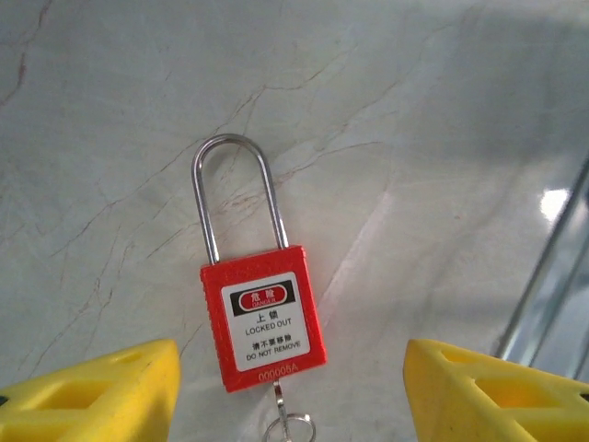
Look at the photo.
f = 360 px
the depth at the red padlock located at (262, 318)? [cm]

Looks like 12.9 cm.

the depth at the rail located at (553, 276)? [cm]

Looks like 18.5 cm.

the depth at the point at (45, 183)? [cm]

Looks like 13.1 cm.

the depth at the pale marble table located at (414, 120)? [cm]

Looks like 16.7 cm.

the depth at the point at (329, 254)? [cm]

Looks like 15.6 cm.

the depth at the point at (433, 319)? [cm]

Looks like 16.8 cm.

